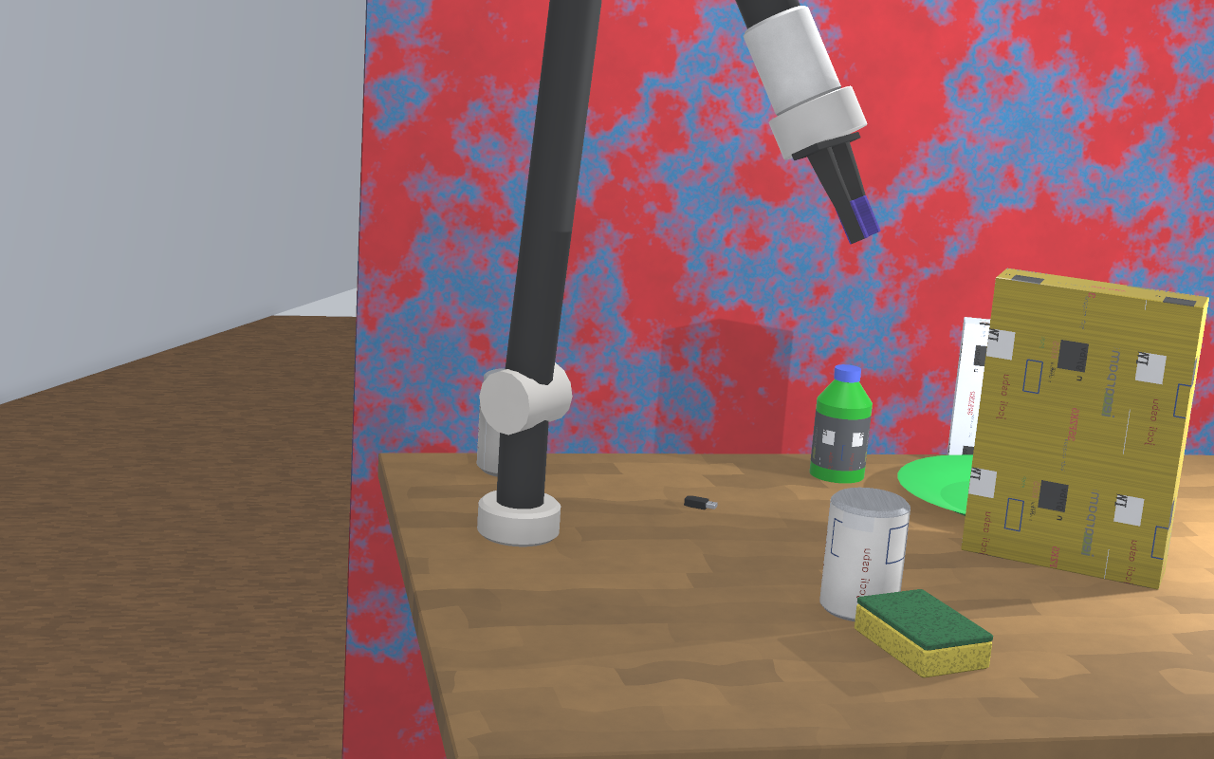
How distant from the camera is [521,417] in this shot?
1788mm

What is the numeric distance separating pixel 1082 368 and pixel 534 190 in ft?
1.87

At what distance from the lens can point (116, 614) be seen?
12.487 feet

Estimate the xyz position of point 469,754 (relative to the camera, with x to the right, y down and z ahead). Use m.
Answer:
(-0.105, 0.286, 1.396)

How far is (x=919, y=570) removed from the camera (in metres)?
1.84

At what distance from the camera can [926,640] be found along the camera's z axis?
1.59 metres

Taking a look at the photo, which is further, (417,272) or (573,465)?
(417,272)

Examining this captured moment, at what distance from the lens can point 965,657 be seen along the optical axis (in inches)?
63.01

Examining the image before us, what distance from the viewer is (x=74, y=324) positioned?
5366mm

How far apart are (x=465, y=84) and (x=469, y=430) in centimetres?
44.4

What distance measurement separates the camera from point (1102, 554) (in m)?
1.85

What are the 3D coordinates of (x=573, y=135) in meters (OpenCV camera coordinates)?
(-0.032, -0.230, 1.722)

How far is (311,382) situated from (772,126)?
413.1 cm

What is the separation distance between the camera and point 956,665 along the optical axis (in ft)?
5.24

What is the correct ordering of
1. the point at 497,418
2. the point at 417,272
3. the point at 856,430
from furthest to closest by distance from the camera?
the point at 417,272, the point at 856,430, the point at 497,418

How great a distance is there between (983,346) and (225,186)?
4188mm

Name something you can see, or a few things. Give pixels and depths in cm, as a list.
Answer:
- plug (699, 503): 197.1 cm
- sponge (923, 633): 160.2 cm
